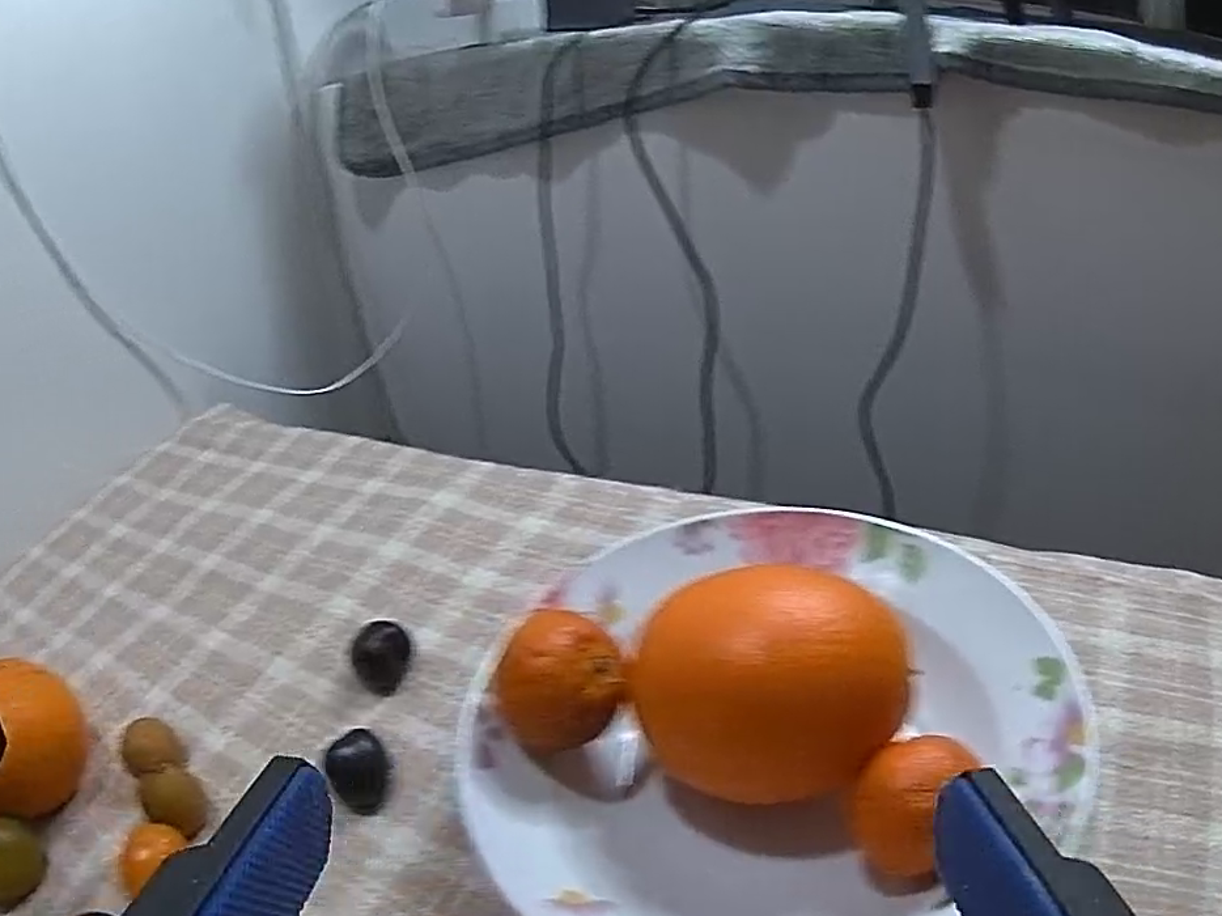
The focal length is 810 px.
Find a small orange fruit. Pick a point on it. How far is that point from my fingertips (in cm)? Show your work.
Where the fingertips would meet: pixel (633, 776), depth ≈ 12.9 cm
Small orange fruit: pixel (564, 673), depth ≈ 20.8 cm
Ahead = object depth - fingertip depth = 20.8 - 12.9 = 7.9 cm
Right of the fingertips ≈ -1.7 cm
Down from the fingertips ≈ -0.5 cm
Distance = √(ahead² + right² + down²) = √(7.9² + (-1.7)² + (-0.5)²) = 8.1 cm
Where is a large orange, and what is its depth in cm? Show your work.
Location: (767, 673)
Opposite edges: (631, 685), (909, 685)
Size in pixels = 909 - 631 = 278 px
Real size ≈ 7.1 cm
Depth = focal length · real size / size in pixels = 810 · 7.1 / 278 = 20.7 cm
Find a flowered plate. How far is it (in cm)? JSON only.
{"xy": [717, 910], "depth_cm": 19.6}
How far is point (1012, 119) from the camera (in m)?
0.338
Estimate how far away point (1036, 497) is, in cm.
46.6
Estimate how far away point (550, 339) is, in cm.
56.5
